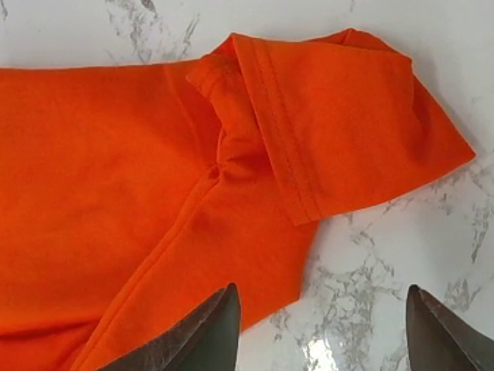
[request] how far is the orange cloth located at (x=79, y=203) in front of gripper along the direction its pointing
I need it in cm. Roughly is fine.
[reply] approximately 12 cm
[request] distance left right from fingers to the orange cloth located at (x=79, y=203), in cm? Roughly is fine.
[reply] 13 cm left
